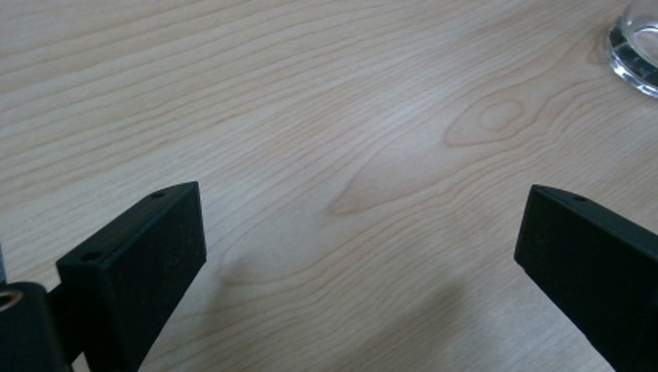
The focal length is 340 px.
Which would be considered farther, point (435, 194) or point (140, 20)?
point (140, 20)

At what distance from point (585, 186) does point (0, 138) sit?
0.228m

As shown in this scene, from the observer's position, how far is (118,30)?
0.158 m

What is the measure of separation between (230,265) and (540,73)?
0.164m

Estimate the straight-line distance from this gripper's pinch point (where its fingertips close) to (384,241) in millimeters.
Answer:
15

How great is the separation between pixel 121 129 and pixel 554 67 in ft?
0.648

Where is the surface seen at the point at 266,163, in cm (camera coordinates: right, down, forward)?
(-2.4, -0.9, 12.9)

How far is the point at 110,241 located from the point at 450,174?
0.113 metres

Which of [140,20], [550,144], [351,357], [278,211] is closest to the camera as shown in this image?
[351,357]

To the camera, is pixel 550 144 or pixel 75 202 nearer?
pixel 75 202

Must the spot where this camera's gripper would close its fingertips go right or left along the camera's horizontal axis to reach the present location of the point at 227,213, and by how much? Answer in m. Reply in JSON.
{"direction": "left", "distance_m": 0.046}

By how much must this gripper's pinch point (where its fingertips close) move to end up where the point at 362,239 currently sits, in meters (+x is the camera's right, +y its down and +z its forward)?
(0.002, 0.011, 0.004)

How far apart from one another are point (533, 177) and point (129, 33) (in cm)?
18.9

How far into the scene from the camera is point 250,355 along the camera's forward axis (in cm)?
9.9

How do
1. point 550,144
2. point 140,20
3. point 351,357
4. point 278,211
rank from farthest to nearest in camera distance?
point 140,20, point 550,144, point 278,211, point 351,357

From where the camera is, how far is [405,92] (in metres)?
0.149

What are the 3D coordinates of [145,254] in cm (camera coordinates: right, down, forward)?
(-3.7, 1.4, 6.8)

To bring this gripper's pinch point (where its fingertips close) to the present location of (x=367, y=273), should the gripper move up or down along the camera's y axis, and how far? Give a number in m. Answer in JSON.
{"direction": "down", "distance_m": 0.022}

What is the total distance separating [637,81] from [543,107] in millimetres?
50

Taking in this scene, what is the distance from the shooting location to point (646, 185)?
0.134 metres

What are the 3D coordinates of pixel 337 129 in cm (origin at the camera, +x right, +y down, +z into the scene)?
(0.3, -2.3, 13.8)

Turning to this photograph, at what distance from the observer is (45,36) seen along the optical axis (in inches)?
6.03

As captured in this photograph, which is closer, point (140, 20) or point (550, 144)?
point (550, 144)

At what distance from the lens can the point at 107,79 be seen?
14.4 centimetres

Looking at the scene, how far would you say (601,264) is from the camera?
0.069 meters

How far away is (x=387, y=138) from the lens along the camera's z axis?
138 mm

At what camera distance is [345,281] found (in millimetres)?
110
